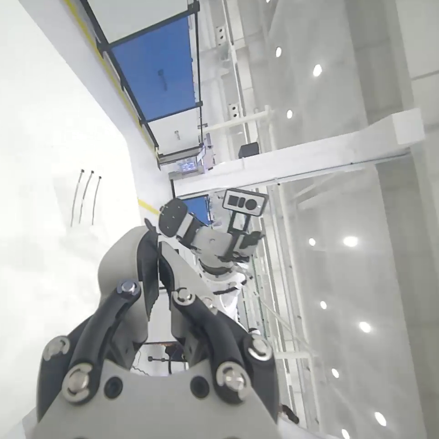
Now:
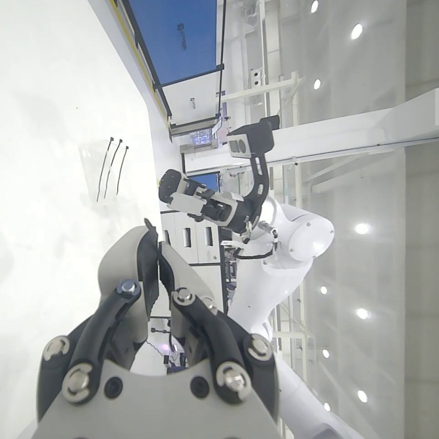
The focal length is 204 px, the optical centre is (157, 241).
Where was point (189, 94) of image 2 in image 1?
[173, 127]
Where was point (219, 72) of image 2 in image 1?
[198, 108]
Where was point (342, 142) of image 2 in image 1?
[319, 162]
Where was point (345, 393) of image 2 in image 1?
[361, 417]
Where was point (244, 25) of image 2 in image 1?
[220, 68]
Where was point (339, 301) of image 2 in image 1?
[340, 316]
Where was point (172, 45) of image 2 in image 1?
[154, 87]
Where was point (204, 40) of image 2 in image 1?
[182, 82]
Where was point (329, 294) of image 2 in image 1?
[329, 309]
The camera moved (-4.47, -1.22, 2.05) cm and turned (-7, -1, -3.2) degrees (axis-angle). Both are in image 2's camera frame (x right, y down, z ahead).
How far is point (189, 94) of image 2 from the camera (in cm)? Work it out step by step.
Match in image 1: (173, 127)
Lens distortion: small
With the camera's turn undone = (173, 127) rotated by (7, 1, 3.2) degrees = (186, 93)
Parallax in x = 186 - 189 = -3 px, too small to triangulate
Depth by eye: about 293.3 cm
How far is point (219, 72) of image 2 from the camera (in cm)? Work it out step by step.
Match in image 1: (198, 108)
Lens distortion: small
With the camera's turn undone = (198, 108) rotated by (7, 1, 3.2) degrees = (215, 71)
Parallax in x = 215 - 219 = -4 px, too small to triangulate
Depth by eye: about 253.7 cm
